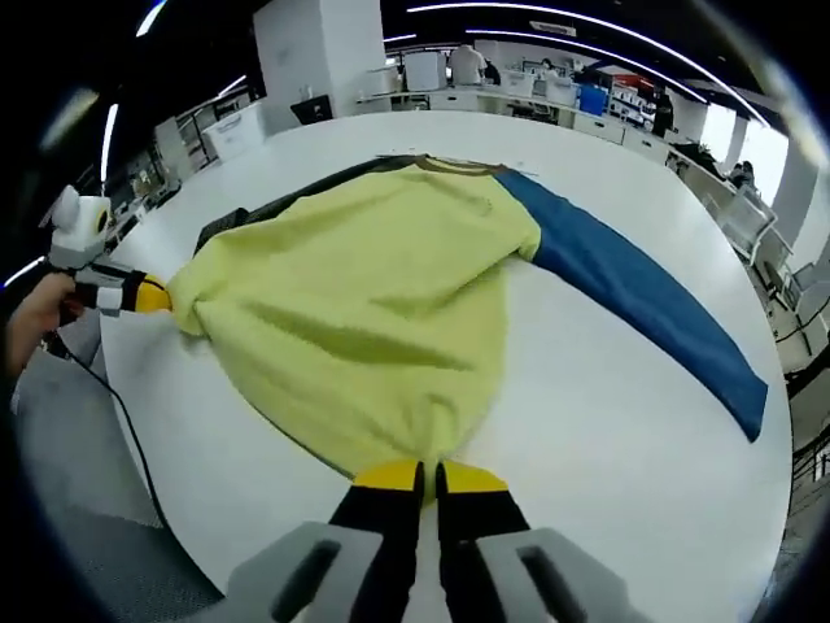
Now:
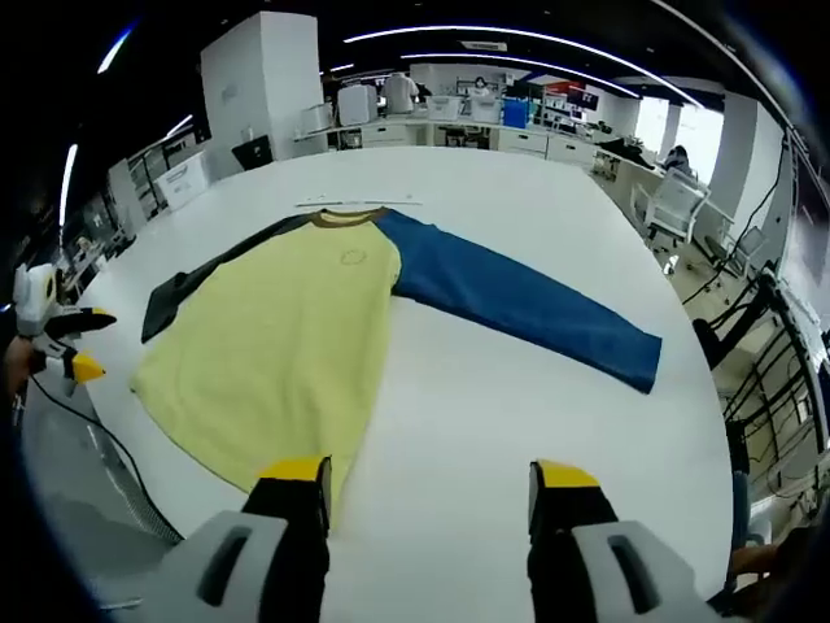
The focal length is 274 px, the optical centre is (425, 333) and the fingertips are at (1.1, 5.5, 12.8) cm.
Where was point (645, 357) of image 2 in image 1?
[752, 398]
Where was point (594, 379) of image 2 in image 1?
[709, 408]
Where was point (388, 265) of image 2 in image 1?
[520, 225]
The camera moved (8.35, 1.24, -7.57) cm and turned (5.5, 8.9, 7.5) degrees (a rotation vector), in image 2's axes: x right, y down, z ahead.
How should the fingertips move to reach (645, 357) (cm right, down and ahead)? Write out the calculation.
Same point in image 1: (752, 398)
Lens distortion: too large to triangulate
Depth by eye ≈ 22.3 cm
Right of the camera ≈ 23.4 cm
Down from the camera ≈ 2.6 cm
From the fingertips = (right, down, depth) - fingertips = (23.4, 2.6, 22.3) - (1.1, 5.5, 12.8) = (22.3, -2.9, 9.5) cm
Between the fingers? no
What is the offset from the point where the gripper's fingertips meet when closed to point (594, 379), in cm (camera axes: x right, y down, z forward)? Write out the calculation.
Same point in image 1: (709, 408)
Lens distortion: too large to triangulate
Depth by eye ≈ 21.5 cm
Right of the camera ≈ 15.5 cm
Down from the camera ≈ 4.2 cm
From the fingertips = (right, down, depth) - fingertips = (15.5, 4.2, 21.5) - (1.1, 5.5, 12.8) = (14.4, -1.3, 8.7) cm
Between the fingers? no
